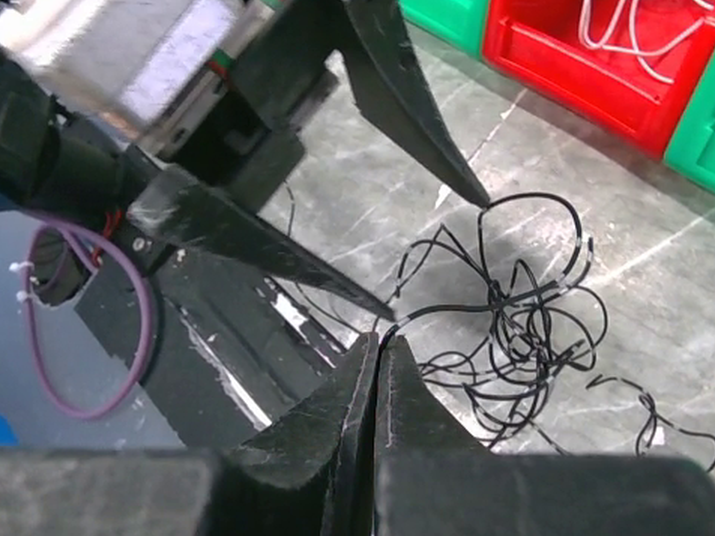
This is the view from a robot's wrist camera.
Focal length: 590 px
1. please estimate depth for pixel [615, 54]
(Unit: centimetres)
32 centimetres
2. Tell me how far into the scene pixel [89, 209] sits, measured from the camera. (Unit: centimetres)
47 centimetres
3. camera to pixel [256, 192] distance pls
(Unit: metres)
0.25 metres
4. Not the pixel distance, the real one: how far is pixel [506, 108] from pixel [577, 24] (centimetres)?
6 centimetres
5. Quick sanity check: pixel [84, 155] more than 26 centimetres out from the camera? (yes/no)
yes
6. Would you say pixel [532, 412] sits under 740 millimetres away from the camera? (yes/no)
yes
